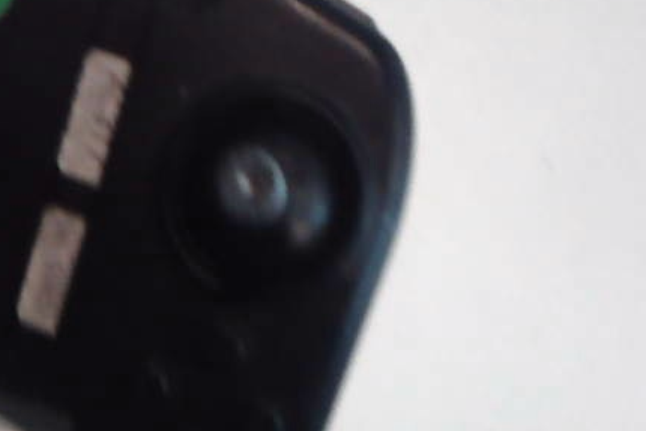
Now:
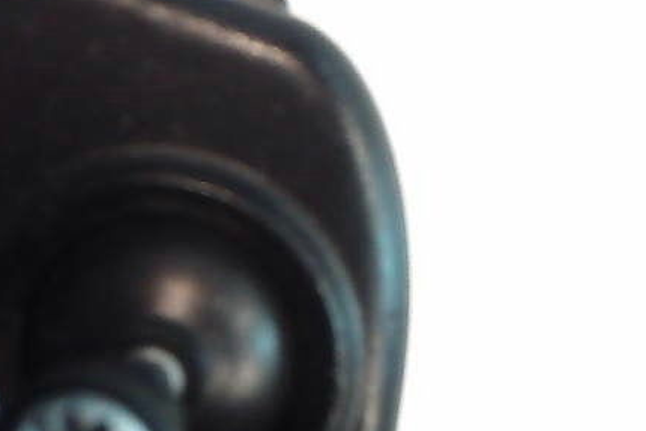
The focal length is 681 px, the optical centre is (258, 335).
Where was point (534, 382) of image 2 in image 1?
[483, 305]
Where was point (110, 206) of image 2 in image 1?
[260, 93]
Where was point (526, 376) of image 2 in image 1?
[479, 300]
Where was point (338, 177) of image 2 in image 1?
[391, 100]
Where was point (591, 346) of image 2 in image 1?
[526, 286]
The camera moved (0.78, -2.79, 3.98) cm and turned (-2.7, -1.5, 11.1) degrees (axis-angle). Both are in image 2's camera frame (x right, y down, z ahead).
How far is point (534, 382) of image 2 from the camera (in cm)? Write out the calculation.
Same point in image 1: (483, 305)
Lens distortion: small
With the camera's turn undone = (483, 305) rotated by (2.7, 1.5, -11.1) degrees = (491, 227)
Shift in y = 227 - 382 = -155 px
Pixels from centre = 227 - 335 = -108 px
Depth = (focal length · move down - pixels from centre · move ahead) / shift = (681 · (-2.79) - (-108) · 3.98) / (-155) = (-1899.99 - (-429.84)) / (-155) = -1470.15 / (-155) = 9.5 cm
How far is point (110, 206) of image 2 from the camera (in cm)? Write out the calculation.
Same point in image 1: (260, 93)
Lens distortion: small
With the camera's turn undone = (260, 93) rotated by (2.7, 1.5, -11.1) degrees = (227, 59)
Shift in y = 59 - 206 = -147 px
Pixels from centre = 59 - 335 = -276 px
Depth = (focal length · move down - pixels from centre · move ahead) / shift = (681 · (-2.79) - (-276) · 3.98) / (-147) = (-1899.99 - (-1098.48)) / (-147) = -801.51 / (-147) = 5.5 cm
